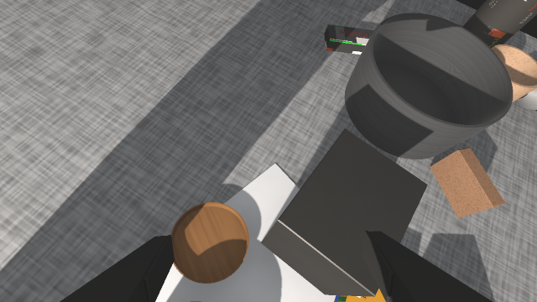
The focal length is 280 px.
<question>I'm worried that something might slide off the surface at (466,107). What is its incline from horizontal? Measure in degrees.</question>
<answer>86 degrees.</answer>
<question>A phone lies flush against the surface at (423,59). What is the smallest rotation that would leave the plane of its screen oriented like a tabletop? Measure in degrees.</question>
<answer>86 degrees.</answer>
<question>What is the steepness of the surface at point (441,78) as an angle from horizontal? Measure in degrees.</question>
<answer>85 degrees.</answer>
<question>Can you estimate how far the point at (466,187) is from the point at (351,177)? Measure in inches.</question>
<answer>7.0 in.</answer>
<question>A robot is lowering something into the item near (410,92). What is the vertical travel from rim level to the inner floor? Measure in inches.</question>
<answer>3.0 in.</answer>
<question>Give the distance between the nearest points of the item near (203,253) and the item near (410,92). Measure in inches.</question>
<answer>7.2 in.</answer>
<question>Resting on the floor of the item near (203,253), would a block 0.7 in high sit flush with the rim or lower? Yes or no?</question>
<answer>No.</answer>
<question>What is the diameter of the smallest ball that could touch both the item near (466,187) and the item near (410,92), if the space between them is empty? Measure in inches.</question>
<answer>0.3 in.</answer>
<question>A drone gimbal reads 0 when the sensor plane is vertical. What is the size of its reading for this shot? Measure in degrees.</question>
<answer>62 degrees.</answer>
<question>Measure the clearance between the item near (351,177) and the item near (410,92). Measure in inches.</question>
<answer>3.2 in.</answer>
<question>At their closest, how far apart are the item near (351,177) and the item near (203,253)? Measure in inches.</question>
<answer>0.5 in.</answer>
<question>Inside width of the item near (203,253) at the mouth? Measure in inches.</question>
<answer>2.8 in.</answer>
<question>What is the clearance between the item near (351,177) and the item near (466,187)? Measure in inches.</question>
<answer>4.0 in.</answer>
